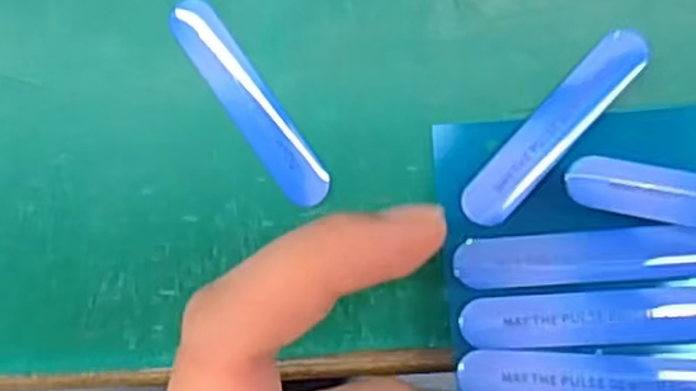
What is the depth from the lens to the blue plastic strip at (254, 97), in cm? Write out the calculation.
Edge pixels: (178, 2), (320, 205)
Real span across the view: about 5.2 cm
Span in the image = sqrt((320 - 178)^2 + (205 - 2)^2) = 248 px
Focal length: about 820 px
Depth = focal length * real span / span in the image = 820 * 5.2 / 248 = 17.2 cm
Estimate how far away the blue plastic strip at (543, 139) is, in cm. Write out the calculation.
Edge pixels: (640, 35), (469, 221)
Real span across the view: about 5.2 cm
Span in the image = sqrt((640 - 469)^2 + (221 - 35)^2) = 253 px
Depth = focal length * real span / span in the image = 820 * 5.2 / 253 = 16.9 cm
